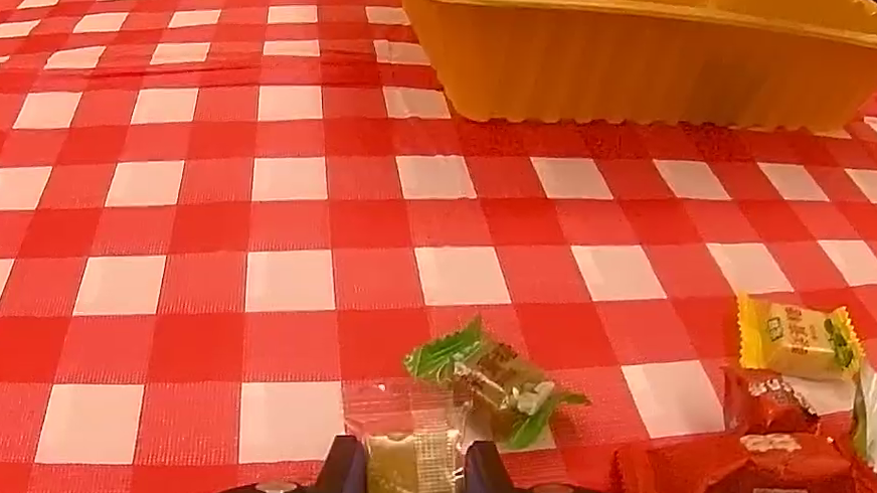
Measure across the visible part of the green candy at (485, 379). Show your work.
Physical size ≈ 3.9 cm
Edges: (430, 340), (550, 425)
Size in pixels = √((550 - 430)² + (425 - 340)²) = 147 px
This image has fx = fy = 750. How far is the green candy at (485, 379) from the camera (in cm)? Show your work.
Depth = focal length × physical size / size in pixels = 750 × 3.9 / 147 = 19.9 cm
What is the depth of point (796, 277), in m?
0.258
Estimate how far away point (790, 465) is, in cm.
15.2
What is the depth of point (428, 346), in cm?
20.0
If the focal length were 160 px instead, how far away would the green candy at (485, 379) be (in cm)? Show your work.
Depth = focal length × physical size / size in pixels = 160 × 3.9 / 147 = 4.2 cm
